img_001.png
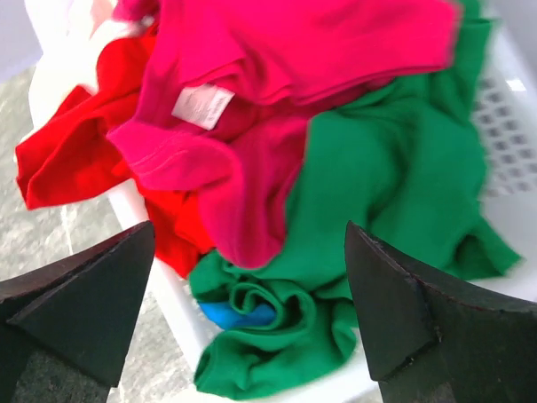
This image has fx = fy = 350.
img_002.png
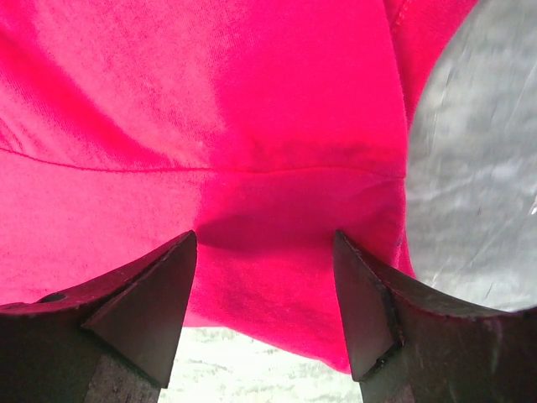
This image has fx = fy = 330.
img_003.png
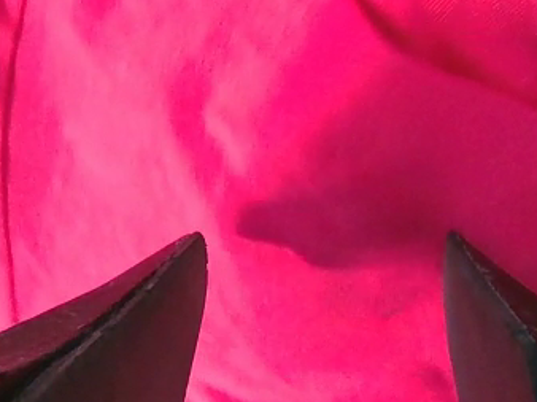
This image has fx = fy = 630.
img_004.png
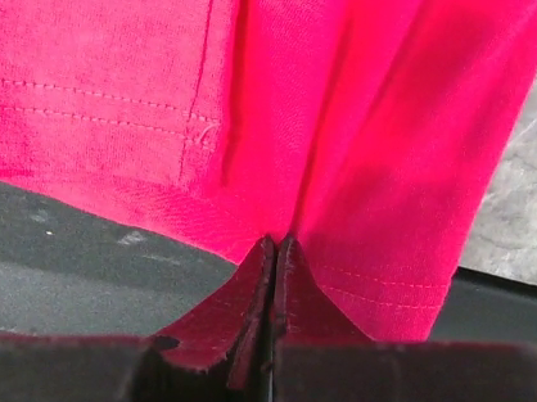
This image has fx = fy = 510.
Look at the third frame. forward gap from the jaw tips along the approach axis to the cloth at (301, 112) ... 1.8 cm.
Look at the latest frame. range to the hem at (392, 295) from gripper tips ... 3.6 cm.
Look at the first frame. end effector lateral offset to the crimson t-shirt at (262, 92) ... Right by 0.6 cm.
